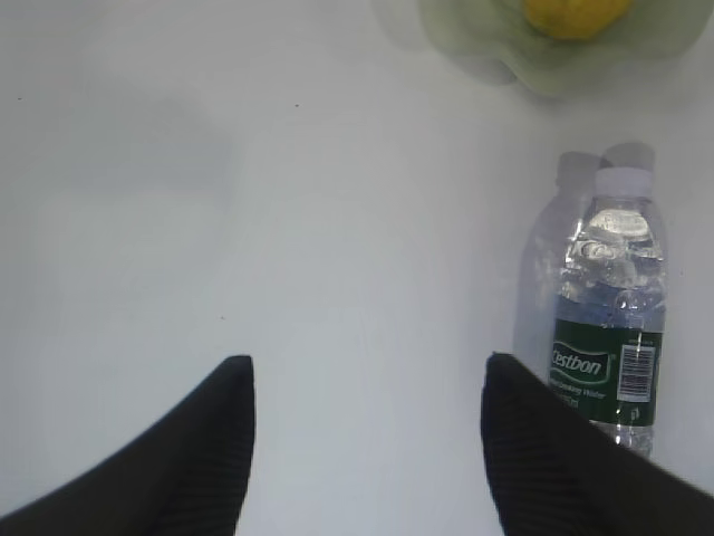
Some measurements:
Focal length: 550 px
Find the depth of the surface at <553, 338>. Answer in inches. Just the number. 13.6
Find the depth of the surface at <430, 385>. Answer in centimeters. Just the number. 37.9
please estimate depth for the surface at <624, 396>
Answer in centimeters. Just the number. 31.0
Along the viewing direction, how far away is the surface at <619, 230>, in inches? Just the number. 13.2
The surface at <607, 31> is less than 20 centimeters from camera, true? No.
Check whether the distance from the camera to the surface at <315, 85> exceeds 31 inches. No.
